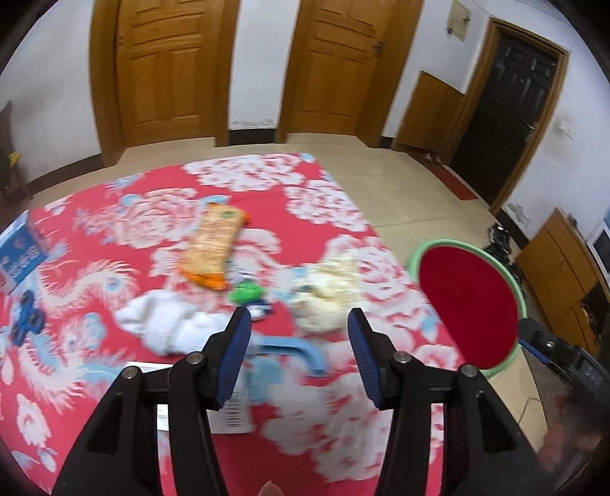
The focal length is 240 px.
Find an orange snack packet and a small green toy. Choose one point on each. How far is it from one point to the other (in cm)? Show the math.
Orange snack packet: pixel (206, 253), depth ≈ 19.7 cm
Small green toy: pixel (246, 292), depth ≈ 18.4 cm
Difference across the image ≈ 5.1 cm
Depth difference = 19.7 - 18.4 = 1.3 cm
Distance = sqrt(difference across the image^2 + depth difference^2) = sqrt(5.1^2 + 1.3^2) = 5.3 cm
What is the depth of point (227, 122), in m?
1.388
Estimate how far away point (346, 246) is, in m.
0.259
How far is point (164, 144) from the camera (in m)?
1.452
